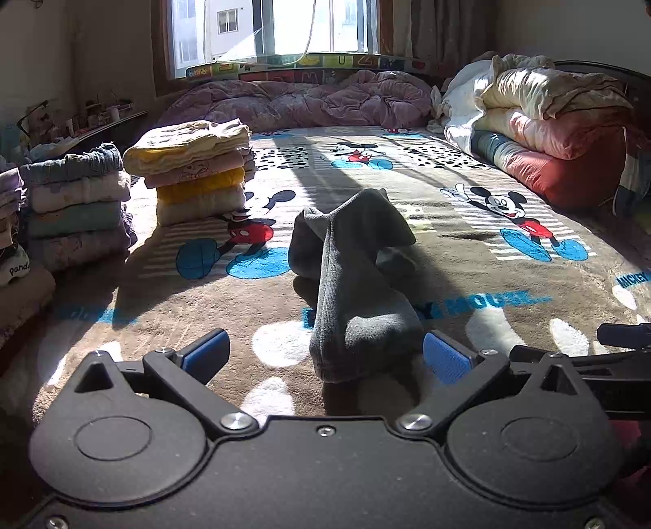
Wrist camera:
[INFO] the surface at 420,335 depth value: 12 in
[INFO] the surface at 280,353 depth value: 13 in
[INFO] the surface at 363,221 depth value: 15 in
